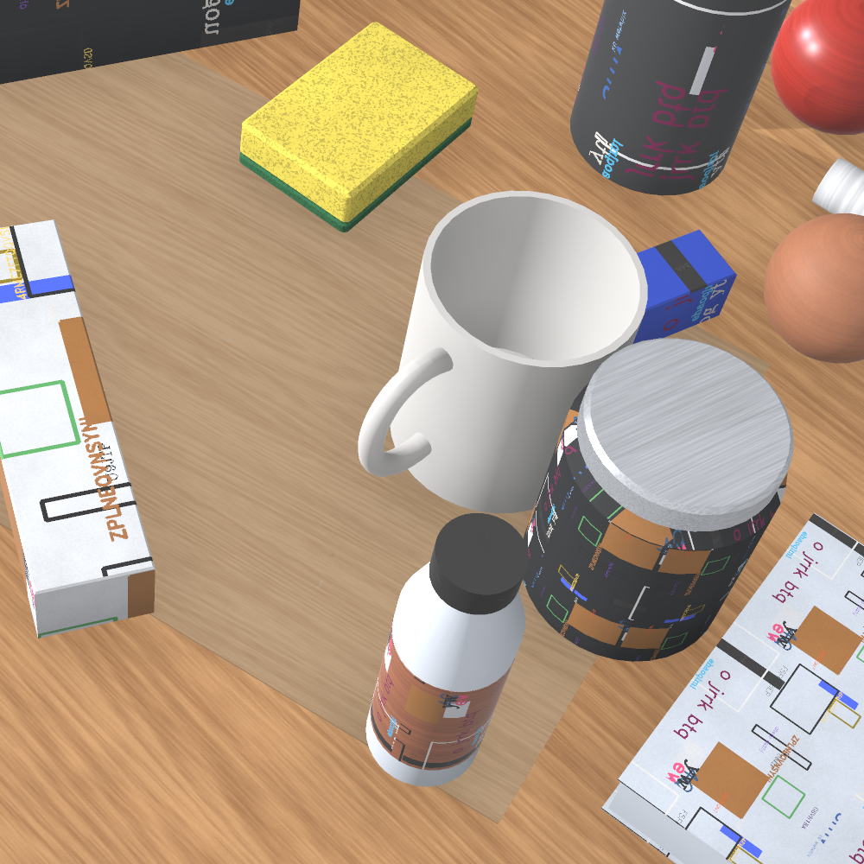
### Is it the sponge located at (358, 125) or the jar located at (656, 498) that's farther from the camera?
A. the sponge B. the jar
A

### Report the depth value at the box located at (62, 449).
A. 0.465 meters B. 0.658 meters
B

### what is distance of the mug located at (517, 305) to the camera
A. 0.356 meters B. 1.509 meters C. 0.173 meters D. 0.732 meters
D

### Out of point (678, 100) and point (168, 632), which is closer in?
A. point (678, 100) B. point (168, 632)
B

